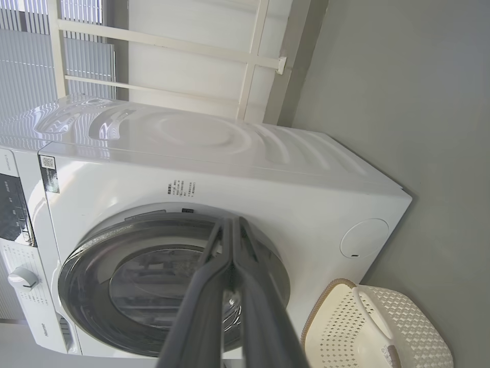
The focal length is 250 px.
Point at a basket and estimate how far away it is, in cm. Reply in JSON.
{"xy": [341, 339], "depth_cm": 57.9}
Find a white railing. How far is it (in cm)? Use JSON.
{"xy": [59, 24], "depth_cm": 79.2}
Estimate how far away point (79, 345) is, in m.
0.578
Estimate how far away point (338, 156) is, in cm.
57.3
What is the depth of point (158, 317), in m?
0.592
